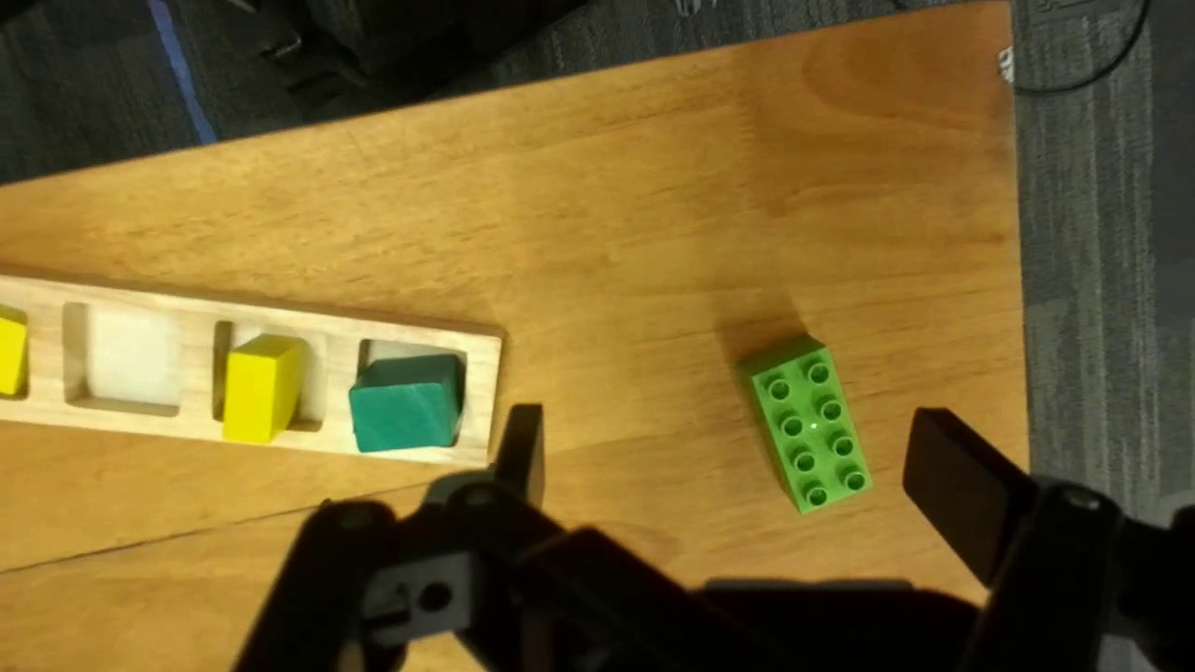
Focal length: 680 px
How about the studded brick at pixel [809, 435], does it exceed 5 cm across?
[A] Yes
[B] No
B
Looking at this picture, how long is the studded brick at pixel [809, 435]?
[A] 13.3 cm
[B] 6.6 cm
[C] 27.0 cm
B
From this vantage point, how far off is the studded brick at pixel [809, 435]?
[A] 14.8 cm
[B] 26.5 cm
B
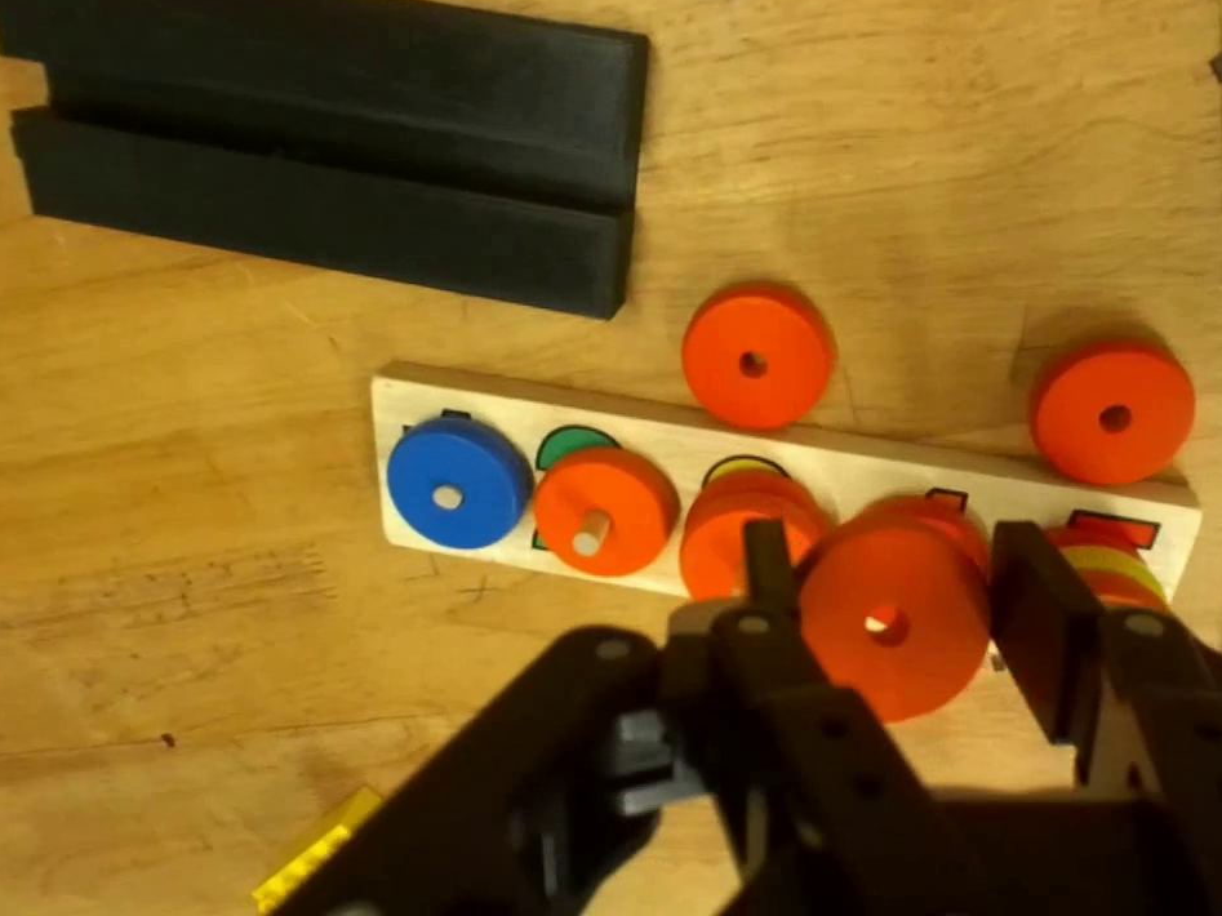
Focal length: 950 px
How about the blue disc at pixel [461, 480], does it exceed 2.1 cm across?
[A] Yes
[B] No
A
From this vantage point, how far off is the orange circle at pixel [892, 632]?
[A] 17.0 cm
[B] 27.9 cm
A
